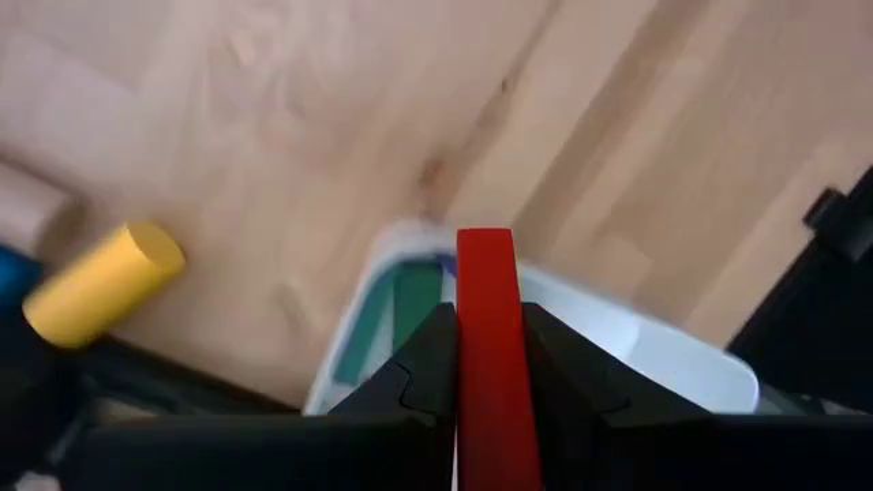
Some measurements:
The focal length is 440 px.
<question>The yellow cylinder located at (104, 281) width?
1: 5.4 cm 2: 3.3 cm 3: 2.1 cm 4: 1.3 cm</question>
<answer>2</answer>
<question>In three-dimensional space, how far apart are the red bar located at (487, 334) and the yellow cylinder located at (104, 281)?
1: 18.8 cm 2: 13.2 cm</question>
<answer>1</answer>
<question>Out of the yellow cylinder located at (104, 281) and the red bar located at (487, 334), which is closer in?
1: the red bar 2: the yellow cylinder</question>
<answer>1</answer>
